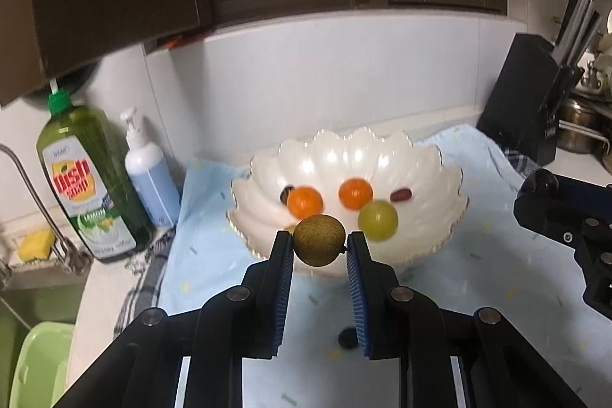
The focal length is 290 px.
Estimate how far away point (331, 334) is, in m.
0.244
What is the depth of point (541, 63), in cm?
34.4
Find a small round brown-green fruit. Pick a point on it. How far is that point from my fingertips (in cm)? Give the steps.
Where the fingertips would meet: at (319, 241), depth ≈ 13.1 cm
Small round brown-green fruit: at (318, 237), depth ≈ 11.6 cm
Forward = object depth - fingertip depth = 11.6 - 13.1 = -1.5 cm
Right of the fingertips ≈ 0.0 cm
Down from the fingertips ≈ -0.5 cm
Straight-line distance = √(forward² + right² + down²) = √((-1.5)² + 0.0² + (-0.5)²) = 1.6 cm
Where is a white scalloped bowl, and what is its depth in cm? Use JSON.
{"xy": [321, 163], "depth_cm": 45.4}
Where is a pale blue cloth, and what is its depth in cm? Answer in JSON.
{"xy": [316, 402], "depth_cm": 18.4}
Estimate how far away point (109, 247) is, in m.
0.322
